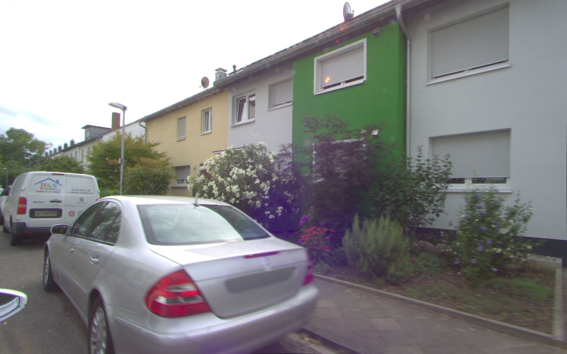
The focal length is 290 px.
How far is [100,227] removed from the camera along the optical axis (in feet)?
10.4

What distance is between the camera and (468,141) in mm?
6896

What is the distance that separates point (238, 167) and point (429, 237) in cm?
512

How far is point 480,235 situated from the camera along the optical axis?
4193 mm

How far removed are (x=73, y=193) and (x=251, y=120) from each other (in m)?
6.88

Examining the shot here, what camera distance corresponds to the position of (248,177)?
274 inches

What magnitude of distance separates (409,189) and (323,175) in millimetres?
1888

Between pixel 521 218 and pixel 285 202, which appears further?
pixel 285 202

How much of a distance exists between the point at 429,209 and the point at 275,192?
12.8 ft

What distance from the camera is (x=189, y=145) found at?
15.7 metres

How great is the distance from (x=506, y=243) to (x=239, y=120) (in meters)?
10.9

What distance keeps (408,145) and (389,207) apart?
2294 millimetres

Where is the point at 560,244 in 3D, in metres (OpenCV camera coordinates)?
(5.35, 1.16, 5.61)

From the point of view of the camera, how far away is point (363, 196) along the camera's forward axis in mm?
7963

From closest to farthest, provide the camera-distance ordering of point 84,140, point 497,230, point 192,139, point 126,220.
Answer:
point 126,220
point 497,230
point 192,139
point 84,140

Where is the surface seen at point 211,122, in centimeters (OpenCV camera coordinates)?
(-364, -291, 1462)

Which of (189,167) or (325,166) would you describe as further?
(189,167)

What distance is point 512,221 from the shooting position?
491cm

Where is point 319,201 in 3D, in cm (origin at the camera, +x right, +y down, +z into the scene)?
(82, 40, 655)

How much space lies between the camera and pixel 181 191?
1613 centimetres

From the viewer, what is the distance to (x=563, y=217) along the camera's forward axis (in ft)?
18.3

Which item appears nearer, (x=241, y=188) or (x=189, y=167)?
(x=241, y=188)

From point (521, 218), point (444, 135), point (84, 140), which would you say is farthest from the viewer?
point (84, 140)
